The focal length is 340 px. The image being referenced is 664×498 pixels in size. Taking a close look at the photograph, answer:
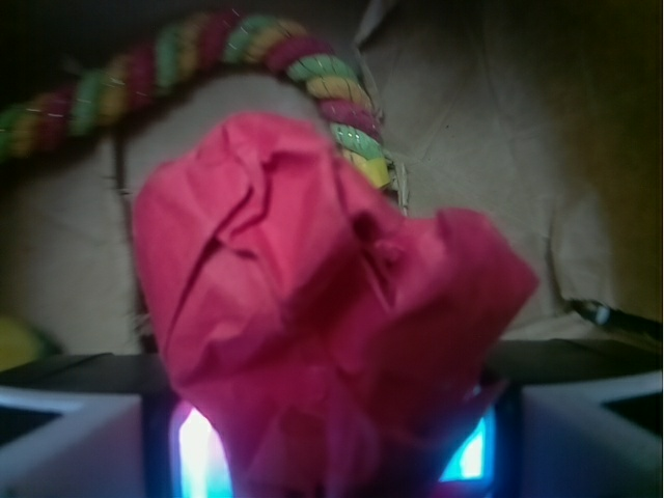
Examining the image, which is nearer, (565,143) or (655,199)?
(655,199)

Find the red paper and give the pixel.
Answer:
(312, 362)

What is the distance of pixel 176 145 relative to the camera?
0.437ft

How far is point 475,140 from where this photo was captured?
13.9cm

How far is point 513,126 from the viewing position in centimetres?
13.8

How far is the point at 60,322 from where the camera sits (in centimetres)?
12.4

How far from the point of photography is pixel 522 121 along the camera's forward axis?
13.7 cm

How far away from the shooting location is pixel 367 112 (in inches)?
4.92

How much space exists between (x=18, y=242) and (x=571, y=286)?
0.218 m

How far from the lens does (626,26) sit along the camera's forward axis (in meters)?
0.090

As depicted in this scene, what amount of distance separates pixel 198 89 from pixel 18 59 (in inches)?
2.99

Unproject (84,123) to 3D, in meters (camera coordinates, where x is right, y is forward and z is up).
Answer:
(-0.081, 0.115, 0.045)

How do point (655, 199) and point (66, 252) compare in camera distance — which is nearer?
point (655, 199)

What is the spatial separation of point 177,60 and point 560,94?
0.145 m

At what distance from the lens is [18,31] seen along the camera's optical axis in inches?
4.65

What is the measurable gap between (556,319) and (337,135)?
0.362ft

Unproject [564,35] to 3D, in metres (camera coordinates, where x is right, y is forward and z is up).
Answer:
(0.092, 0.114, 0.080)
